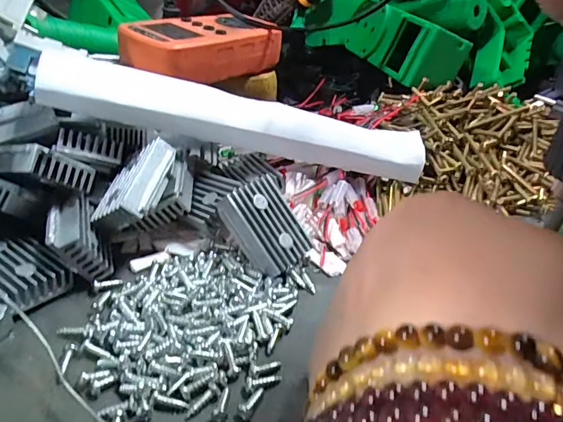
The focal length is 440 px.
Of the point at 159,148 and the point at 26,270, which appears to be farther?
the point at 159,148

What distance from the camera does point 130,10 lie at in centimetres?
40.1

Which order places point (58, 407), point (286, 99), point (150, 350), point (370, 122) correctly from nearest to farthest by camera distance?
point (58, 407) < point (150, 350) < point (370, 122) < point (286, 99)

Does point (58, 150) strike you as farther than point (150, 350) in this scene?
Yes

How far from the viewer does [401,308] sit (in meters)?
0.095

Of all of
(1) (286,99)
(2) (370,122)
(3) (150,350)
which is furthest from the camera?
(1) (286,99)

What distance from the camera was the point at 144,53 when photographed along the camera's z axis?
12.19 inches

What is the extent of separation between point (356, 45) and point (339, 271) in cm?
27.6

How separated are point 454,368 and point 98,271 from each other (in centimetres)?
17.6

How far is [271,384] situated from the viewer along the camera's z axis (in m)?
0.171

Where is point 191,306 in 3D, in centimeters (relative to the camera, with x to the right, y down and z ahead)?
(-3.9, 4.1, 19.2)

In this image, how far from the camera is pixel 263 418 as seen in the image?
0.161m

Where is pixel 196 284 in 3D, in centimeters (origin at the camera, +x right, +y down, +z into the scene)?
(-3.9, 3.4, 20.3)

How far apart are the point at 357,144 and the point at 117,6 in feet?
0.891

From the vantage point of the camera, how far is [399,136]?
0.969ft

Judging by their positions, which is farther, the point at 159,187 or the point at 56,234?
the point at 159,187

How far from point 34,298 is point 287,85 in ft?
0.937

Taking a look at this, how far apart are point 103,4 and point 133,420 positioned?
360mm

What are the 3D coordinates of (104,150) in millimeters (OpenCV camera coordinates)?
(-91, -31, 228)

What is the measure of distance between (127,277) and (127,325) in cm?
3.4

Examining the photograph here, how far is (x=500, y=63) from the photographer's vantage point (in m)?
0.466

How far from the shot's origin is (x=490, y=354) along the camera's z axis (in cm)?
7.0

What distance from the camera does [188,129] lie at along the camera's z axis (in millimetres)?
237
